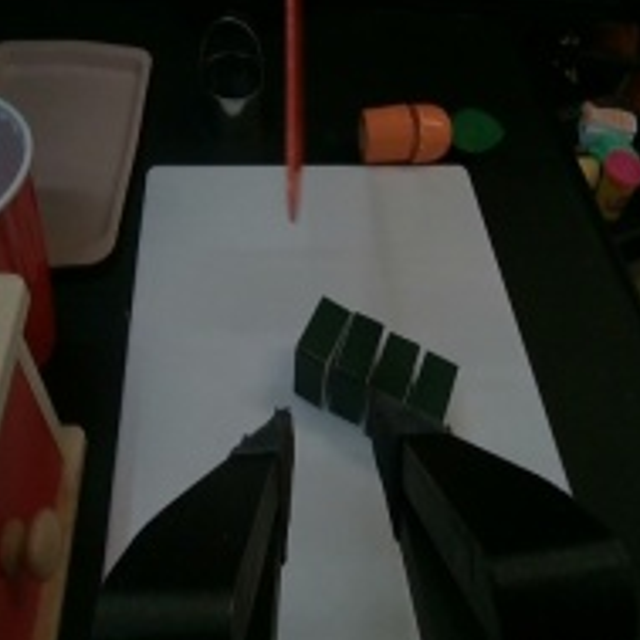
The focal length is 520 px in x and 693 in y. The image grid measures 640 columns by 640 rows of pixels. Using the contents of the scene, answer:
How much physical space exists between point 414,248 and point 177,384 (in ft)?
0.626

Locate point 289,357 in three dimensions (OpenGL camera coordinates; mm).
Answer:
(-20, -18, -339)

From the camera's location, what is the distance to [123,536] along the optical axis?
10.72 inches

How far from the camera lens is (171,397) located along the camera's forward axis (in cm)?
31.7

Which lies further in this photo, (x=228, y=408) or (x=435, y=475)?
(x=228, y=408)

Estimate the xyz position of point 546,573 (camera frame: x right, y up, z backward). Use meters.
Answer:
(0.031, -0.026, -0.070)

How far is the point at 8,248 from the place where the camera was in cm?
26.3

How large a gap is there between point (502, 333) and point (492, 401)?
0.046m

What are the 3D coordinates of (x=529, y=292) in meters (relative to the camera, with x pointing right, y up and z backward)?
(0.156, 0.015, -0.386)

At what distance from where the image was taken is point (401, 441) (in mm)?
113

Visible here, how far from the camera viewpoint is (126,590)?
0.071 m

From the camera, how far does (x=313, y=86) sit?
1.637ft

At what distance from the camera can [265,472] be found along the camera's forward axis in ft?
0.339

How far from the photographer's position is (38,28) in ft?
1.677

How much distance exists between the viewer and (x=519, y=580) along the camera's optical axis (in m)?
0.070

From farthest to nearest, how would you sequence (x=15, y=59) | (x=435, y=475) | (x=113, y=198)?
(x=15, y=59)
(x=113, y=198)
(x=435, y=475)

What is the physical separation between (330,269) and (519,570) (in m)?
0.315

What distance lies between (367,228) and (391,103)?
0.453ft

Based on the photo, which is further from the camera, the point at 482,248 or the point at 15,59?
the point at 15,59

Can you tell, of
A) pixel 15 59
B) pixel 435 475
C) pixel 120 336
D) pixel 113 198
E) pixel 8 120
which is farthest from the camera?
pixel 15 59

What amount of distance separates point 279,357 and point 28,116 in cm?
27.9

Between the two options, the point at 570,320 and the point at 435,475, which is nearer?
the point at 435,475
